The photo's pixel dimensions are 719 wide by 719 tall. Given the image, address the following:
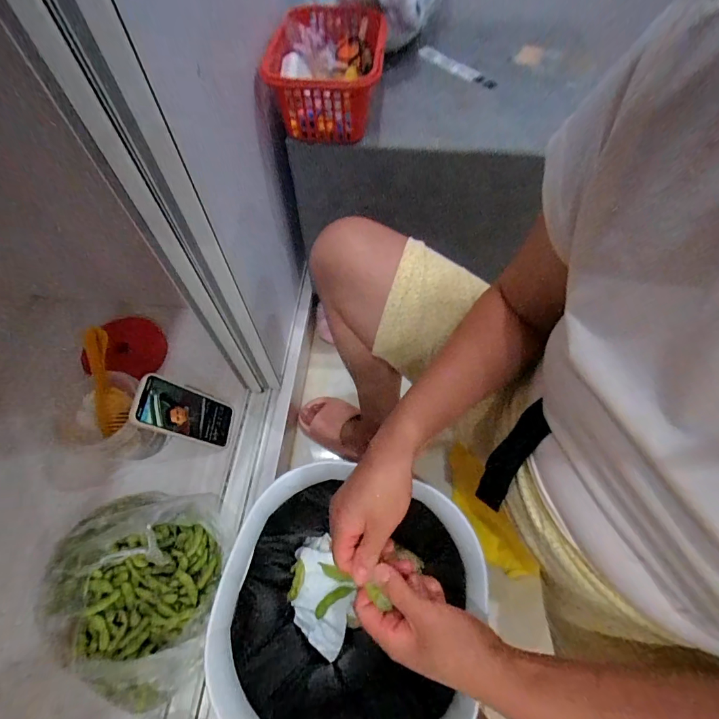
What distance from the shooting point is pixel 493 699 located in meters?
0.276

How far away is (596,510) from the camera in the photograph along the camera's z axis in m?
0.298

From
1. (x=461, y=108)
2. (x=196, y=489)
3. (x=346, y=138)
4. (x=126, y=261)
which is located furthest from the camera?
(x=126, y=261)

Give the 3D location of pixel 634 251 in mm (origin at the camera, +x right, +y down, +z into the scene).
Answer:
(159, -63, 215)

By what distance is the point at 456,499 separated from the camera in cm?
69.9

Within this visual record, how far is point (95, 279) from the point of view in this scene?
2.248 feet

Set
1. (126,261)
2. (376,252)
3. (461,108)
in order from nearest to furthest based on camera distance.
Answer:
(376,252)
(461,108)
(126,261)

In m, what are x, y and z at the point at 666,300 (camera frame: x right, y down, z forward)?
(0.172, -0.033, 0.208)

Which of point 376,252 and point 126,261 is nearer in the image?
point 376,252

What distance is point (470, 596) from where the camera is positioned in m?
0.393

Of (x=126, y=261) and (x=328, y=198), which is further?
(x=126, y=261)

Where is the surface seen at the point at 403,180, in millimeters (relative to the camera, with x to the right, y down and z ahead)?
(63, -256, 530)

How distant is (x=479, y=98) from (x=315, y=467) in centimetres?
58.9

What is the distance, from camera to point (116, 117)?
282 mm

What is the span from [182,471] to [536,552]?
1.749ft

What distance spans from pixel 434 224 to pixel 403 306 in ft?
0.763

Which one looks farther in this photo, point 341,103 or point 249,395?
point 249,395

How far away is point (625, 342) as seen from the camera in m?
0.231

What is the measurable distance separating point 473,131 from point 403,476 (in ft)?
1.594

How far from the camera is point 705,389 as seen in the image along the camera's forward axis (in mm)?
201

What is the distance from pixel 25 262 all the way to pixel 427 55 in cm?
75.8

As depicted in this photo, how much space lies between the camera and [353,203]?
22.56 inches

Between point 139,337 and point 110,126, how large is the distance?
50.7cm
